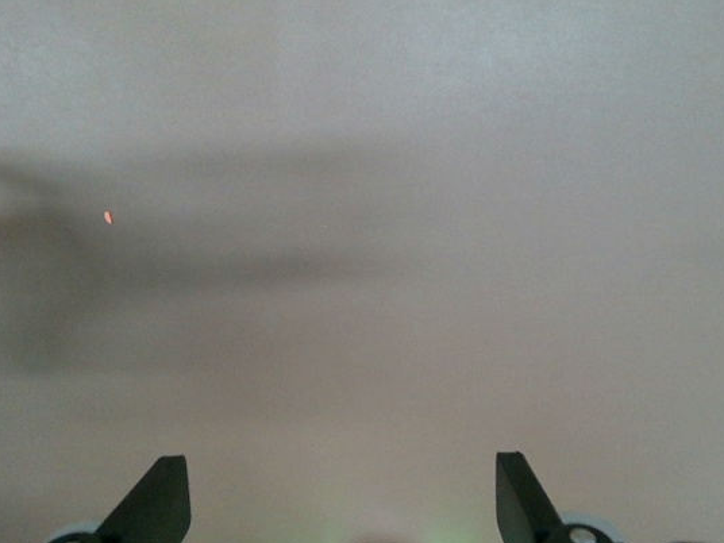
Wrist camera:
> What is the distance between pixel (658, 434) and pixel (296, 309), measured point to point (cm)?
around 45.8 centimetres
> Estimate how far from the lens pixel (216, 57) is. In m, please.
around 0.509 metres
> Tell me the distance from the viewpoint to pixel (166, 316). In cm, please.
around 60.5 centimetres
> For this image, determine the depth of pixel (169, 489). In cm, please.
around 13.8 centimetres
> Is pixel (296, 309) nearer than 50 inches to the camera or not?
yes
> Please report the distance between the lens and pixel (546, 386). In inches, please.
around 23.8 inches
